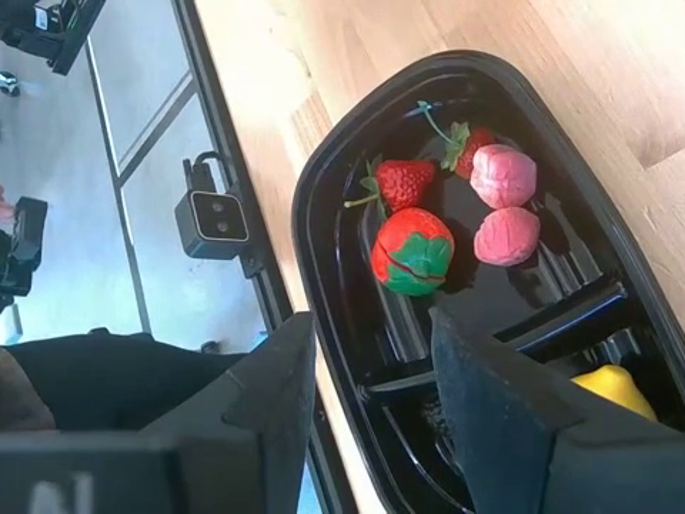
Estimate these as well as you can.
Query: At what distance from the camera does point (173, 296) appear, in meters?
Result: 1.958
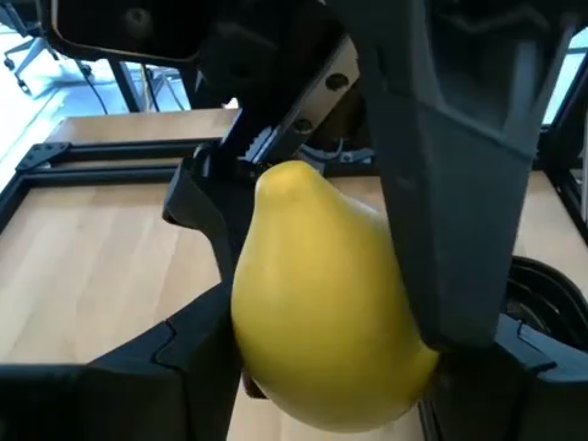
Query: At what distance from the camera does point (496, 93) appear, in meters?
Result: 0.071
